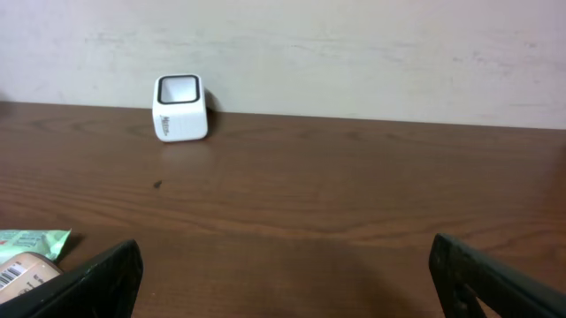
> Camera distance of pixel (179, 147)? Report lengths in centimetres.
47.8 centimetres
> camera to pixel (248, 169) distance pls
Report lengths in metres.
0.428 metres
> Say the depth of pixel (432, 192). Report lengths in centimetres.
39.2 centimetres
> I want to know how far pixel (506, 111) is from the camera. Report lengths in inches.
21.8 inches
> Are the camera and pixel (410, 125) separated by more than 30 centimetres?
Yes
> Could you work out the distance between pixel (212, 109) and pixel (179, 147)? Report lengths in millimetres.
156 millimetres
